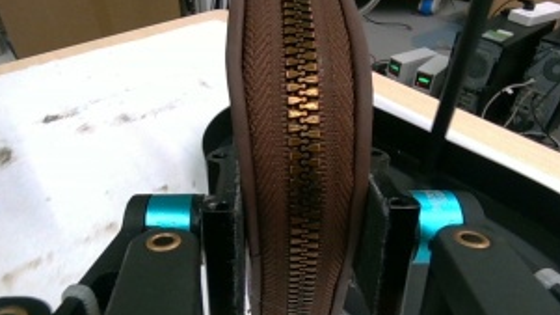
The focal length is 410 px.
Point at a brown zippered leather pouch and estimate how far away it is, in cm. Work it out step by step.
Pixel: (298, 155)
Edges: (237, 156), (369, 156)
Size in pixels = 369 - 237 = 132 px
Real size: about 2.9 cm
Distance = focal length * real size / size in pixels = 410 * 2.9 / 132 = 9.0 cm
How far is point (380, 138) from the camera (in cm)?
34.3
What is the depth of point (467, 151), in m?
0.292
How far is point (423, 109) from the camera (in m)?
0.415
